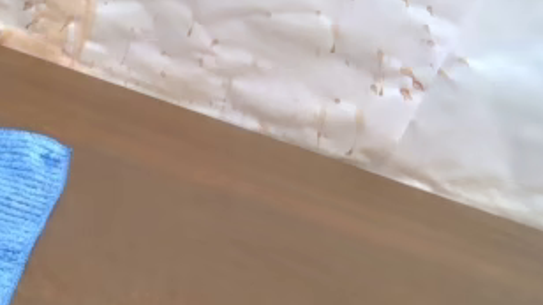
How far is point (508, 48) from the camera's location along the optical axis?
640 mm

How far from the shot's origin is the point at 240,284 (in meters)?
0.401

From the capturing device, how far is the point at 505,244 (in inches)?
25.84

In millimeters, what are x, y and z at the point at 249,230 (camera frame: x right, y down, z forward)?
(-19, 62, 464)

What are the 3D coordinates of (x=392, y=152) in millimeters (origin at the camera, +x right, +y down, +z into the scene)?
(128, 0, 673)

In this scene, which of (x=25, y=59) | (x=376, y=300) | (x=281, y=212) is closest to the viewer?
(x=376, y=300)

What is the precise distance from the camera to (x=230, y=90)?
2.026 ft

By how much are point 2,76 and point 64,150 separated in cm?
13.7

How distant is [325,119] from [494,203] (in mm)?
227

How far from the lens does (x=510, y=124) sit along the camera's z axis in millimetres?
678

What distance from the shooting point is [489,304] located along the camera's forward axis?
532mm

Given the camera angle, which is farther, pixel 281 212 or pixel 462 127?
pixel 462 127

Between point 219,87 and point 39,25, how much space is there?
200mm

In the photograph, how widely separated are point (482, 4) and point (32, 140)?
453 millimetres

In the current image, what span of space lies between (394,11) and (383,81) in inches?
2.86

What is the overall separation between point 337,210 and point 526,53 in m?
0.262

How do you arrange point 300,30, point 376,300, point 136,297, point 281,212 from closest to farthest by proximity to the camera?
point 136,297
point 376,300
point 281,212
point 300,30

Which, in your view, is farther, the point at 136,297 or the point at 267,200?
the point at 267,200

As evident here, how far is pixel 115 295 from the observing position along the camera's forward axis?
0.336 meters

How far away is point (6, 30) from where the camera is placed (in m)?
0.558

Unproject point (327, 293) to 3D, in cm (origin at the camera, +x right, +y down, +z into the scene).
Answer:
(3.8, 10.4, 43.8)

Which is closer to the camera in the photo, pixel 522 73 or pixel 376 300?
pixel 376 300

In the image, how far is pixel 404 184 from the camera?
0.681m
